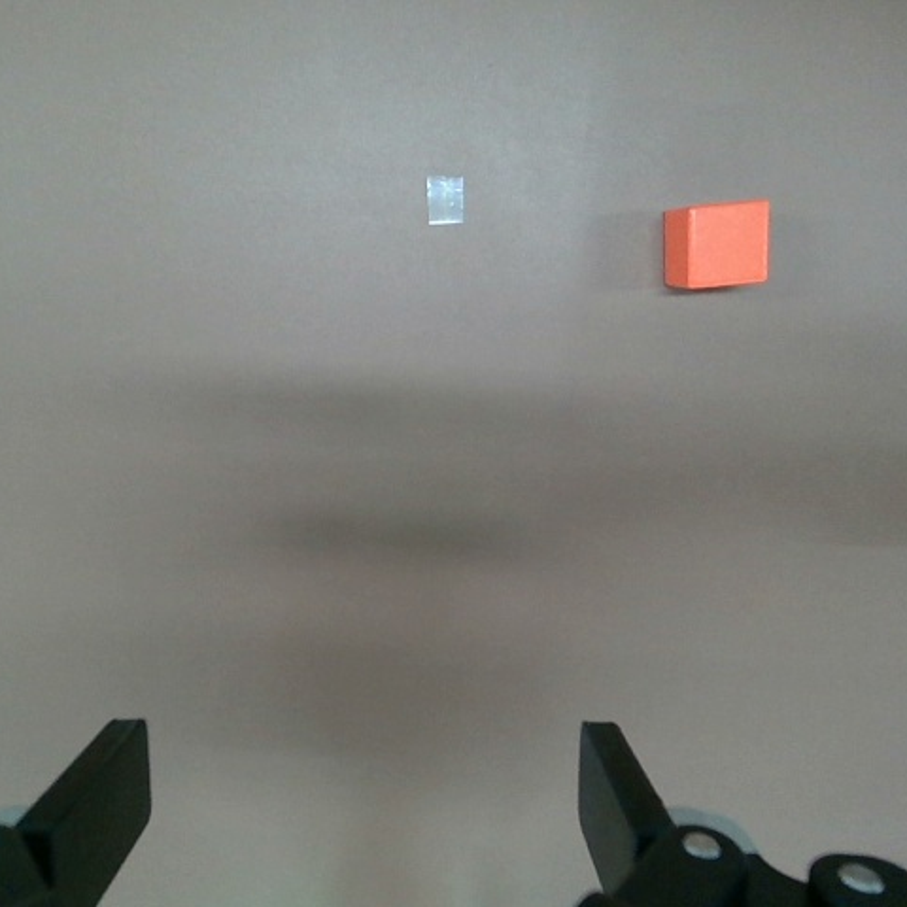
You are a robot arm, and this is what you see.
Which way is the orange-red cube located at (718, 248) from the gripper, left or right?
right
What forward advance puts the fingertips level with the orange-red cube located at (718, 248) (m)? Digits only.
0.304
